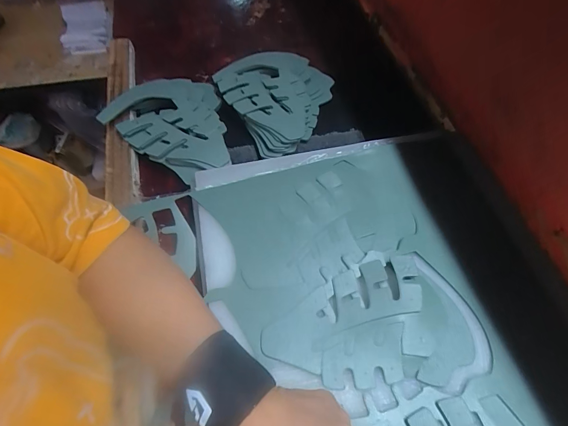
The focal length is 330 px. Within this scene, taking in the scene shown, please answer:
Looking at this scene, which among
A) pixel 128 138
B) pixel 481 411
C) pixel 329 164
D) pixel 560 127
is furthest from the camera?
pixel 128 138

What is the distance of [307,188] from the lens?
37.6 cm

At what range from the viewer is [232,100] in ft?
1.53

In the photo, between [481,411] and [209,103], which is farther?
[209,103]

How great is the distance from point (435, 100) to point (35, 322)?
39.7 centimetres

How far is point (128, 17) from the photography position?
606 millimetres

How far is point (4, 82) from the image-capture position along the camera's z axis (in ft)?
2.85

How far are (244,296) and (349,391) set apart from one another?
123 millimetres

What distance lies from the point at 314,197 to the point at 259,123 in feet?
0.48

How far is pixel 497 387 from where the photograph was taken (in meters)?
0.28

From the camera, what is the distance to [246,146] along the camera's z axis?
17.98 inches

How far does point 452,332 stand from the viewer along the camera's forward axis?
0.29 metres

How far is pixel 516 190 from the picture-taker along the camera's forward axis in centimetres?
28.8

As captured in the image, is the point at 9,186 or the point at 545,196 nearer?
the point at 9,186

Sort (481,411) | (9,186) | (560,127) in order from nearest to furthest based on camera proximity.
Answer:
(9,186)
(560,127)
(481,411)

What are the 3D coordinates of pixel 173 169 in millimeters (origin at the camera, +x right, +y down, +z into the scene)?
(-145, -57, 435)

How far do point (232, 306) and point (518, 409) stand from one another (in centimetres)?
25.3

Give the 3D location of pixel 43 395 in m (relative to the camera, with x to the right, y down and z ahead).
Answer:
(-0.132, 0.100, 0.182)

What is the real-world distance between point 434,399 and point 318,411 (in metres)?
0.11

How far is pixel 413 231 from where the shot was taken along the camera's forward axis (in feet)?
1.16

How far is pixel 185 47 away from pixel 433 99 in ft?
1.45

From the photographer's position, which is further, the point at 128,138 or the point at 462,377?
the point at 128,138

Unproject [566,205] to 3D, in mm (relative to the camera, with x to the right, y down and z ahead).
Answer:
(216, -6, 255)
